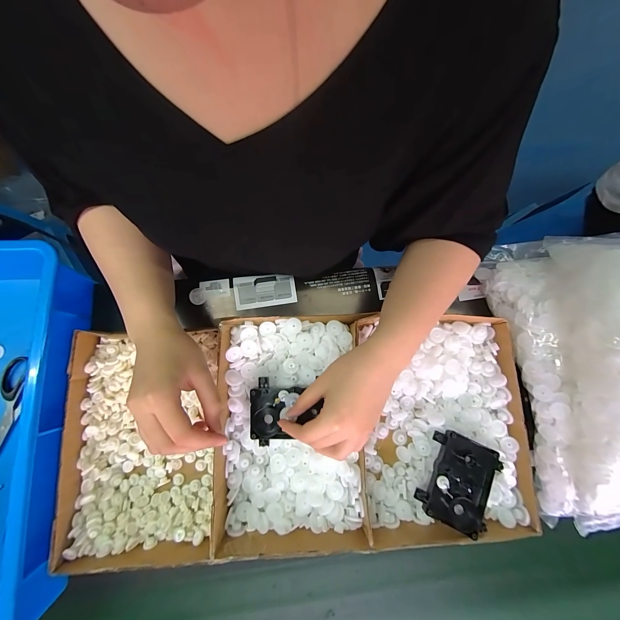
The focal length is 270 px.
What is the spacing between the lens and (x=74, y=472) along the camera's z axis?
0.311 m

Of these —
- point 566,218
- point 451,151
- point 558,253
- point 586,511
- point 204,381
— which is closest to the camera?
point 451,151

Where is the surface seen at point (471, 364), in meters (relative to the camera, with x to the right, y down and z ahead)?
(0.221, 0.075, 0.376)

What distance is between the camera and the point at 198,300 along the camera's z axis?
392 mm

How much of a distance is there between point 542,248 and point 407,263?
228 mm

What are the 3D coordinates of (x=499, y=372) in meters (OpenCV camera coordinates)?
(0.252, 0.083, 0.366)

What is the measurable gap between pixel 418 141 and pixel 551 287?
0.288 m

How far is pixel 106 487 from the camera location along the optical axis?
0.326 m

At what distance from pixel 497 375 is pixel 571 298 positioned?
0.425 ft

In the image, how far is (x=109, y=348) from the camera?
1.146 ft

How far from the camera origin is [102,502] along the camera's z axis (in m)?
0.316

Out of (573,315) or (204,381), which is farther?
(573,315)

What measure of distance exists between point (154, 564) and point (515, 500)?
1.371 feet

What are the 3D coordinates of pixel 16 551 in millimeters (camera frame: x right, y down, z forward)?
(-268, 220, 249)

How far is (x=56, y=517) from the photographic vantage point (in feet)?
0.943

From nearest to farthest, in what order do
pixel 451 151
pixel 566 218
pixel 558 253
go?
pixel 451 151 < pixel 558 253 < pixel 566 218

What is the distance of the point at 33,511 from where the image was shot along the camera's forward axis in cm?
26.6

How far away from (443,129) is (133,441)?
1.531ft

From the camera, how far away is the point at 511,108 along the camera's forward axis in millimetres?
189

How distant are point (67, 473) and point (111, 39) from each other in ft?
1.301

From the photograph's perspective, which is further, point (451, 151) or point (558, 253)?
point (558, 253)

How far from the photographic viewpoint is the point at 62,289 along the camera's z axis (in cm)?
31.8
